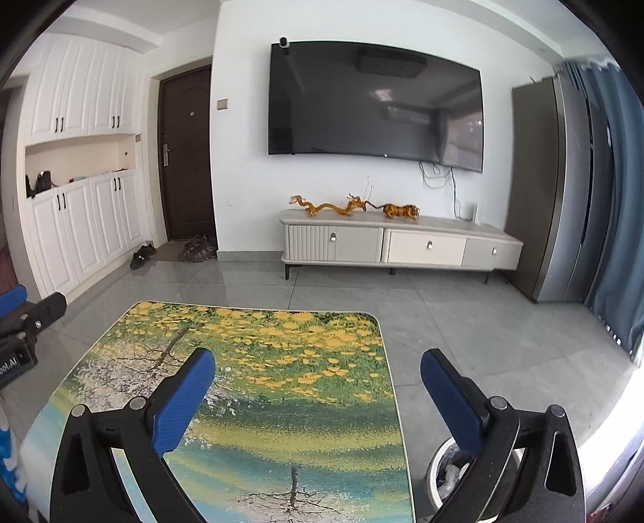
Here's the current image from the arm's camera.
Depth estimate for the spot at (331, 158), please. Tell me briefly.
5.0 feet.
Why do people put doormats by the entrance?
To wipe dirt off their shoes.
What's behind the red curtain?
The curtain is blue, not red.
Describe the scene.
This is a room with a grey tiled floor, seen through a wide-angle lens with black and blue gripper fingers in front. A surface printed with a colourful landscape fills the foreground, and a large screen hangs on the white wall above a low cabinet with golden dragon-like ornaments. There are white cupboards and a dark door on the left, and a tall grey appliance that looks like a fridge on the right.
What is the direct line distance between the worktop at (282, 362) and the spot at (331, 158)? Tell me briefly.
Around 4.9 feet, point to point.
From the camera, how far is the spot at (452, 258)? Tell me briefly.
5.0 feet or so.
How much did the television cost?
The photo doesn't show what the television cost.
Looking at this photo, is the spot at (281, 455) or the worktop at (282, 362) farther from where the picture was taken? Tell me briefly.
Farther: the worktop at (282, 362)
